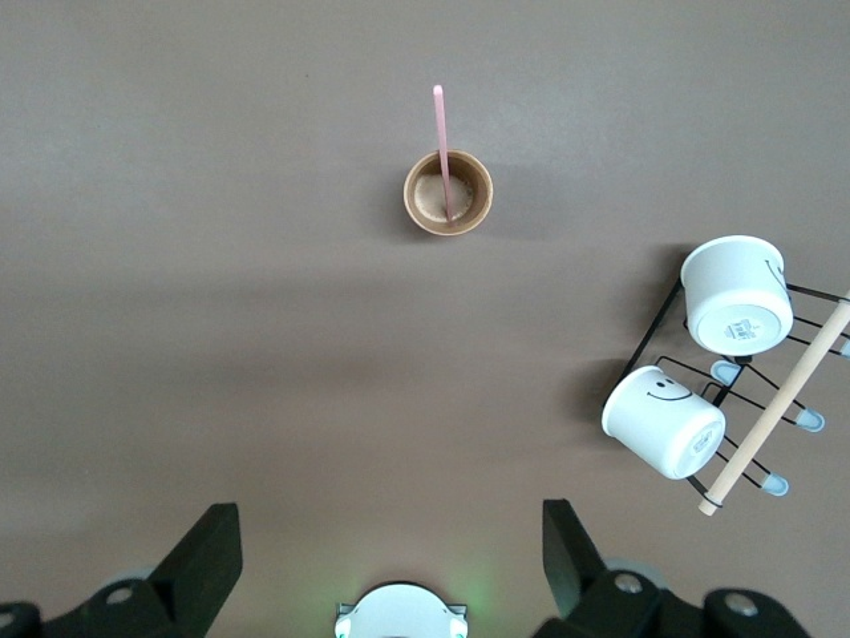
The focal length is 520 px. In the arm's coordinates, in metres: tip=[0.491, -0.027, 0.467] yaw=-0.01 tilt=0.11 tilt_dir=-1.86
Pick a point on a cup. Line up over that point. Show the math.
Cup: pixel (654, 415)
Where the gripper would land: (427, 283)
Gap right in the image ≈ 0.228 m
Gap up in the image ≈ -0.115 m
Image right, in the arm's axes = (cos(yaw), sin(yaw)) = (cos(-0.01), sin(-0.01)) = (1.000, -0.010)
Image up, in the arm's axes = (-sin(yaw), cos(yaw)) = (0.010, 1.000)
Move = gap right × image right + gap up × image up = 0.228 × (1.000, -0.010) + (-0.115) × (0.010, 1.000) = (0.227, -0.117) m
New position = tip + move = (0.491, -0.027) + (0.227, -0.117) = (0.718, -0.144) m
Distance to move = √(0.227² + (-0.117)²) = 0.255 m
Lined up before moving (within 0.02 m)? 0.255 ≥ 0.02, so no
